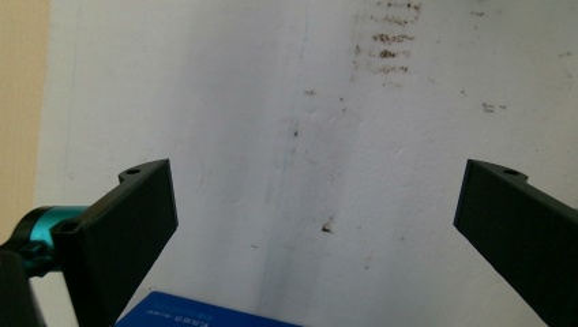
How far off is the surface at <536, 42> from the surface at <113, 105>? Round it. About 31 centimeters.
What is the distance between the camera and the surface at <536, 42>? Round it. About 20 centimeters.
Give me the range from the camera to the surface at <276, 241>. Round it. About 23 centimeters.
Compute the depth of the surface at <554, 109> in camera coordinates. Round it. About 20 centimeters.
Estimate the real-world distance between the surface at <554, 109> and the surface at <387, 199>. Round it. About 13 centimeters.
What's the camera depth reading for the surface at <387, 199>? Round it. About 22 centimeters.
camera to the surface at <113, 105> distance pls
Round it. About 23 centimeters.
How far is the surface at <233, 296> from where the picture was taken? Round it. About 24 centimeters.
